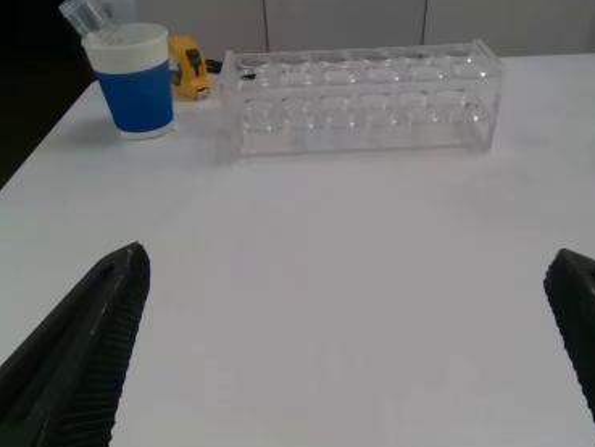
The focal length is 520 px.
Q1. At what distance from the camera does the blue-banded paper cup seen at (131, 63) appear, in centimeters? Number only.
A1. 46.6

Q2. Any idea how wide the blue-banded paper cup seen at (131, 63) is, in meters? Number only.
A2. 0.063

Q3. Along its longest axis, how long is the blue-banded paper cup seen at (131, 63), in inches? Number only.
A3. 4.2

